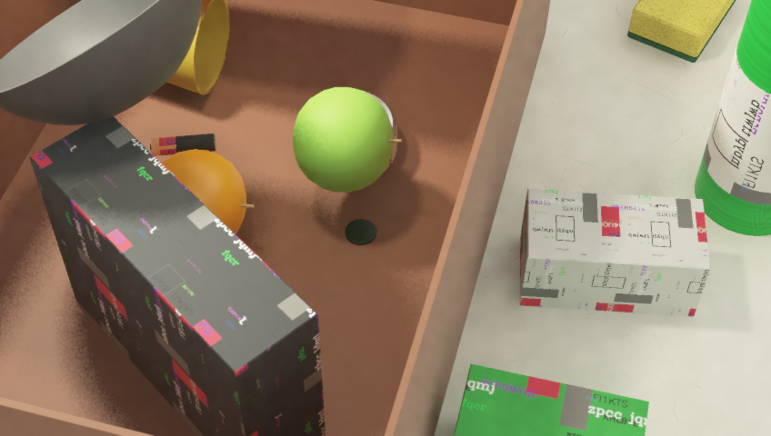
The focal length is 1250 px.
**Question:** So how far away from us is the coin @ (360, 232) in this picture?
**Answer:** Around 100.4 cm.

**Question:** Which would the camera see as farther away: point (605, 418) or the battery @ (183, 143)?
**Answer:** The battery @ (183, 143).

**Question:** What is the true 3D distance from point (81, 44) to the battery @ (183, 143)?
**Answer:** Around 11.1 cm.

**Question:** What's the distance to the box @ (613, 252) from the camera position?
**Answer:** Around 92.0 cm.

